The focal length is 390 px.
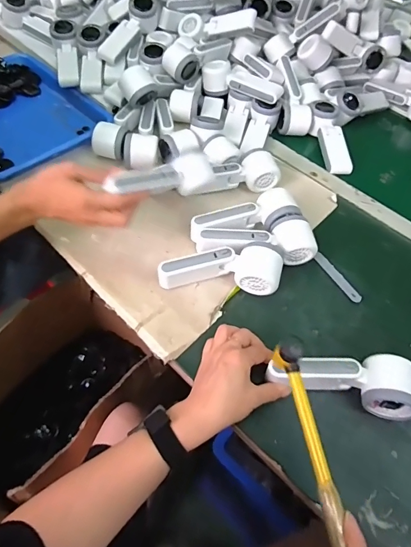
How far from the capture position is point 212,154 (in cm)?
64.0

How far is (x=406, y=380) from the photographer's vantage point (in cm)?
45.6

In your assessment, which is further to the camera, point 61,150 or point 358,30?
point 358,30

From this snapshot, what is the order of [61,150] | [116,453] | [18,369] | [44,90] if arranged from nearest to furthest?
[116,453]
[61,150]
[44,90]
[18,369]

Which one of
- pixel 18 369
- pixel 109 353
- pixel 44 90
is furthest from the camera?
pixel 109 353

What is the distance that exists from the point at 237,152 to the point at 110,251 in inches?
11.27

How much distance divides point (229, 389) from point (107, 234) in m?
0.281

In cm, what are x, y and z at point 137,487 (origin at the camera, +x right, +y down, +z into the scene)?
(-6.5, 20.1, 39.4)

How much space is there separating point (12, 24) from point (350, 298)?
3.031 ft

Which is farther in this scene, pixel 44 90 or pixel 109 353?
pixel 109 353

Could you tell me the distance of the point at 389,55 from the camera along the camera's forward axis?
85.1 cm

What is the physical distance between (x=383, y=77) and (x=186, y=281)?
0.748 metres

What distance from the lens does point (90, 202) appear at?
1.495 ft

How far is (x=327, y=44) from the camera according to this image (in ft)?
2.499

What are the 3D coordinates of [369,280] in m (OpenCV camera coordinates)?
(0.237, 0.007, 0.577)

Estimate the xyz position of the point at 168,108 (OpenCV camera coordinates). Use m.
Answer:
(-0.069, -0.312, 0.698)

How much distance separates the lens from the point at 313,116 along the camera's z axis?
0.737 meters

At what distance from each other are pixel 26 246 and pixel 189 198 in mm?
324

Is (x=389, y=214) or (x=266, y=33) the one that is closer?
(x=389, y=214)

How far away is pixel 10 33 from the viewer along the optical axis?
833 mm

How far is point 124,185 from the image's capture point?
1.554ft

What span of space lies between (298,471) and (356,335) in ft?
0.627

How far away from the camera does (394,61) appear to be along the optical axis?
2.885 ft
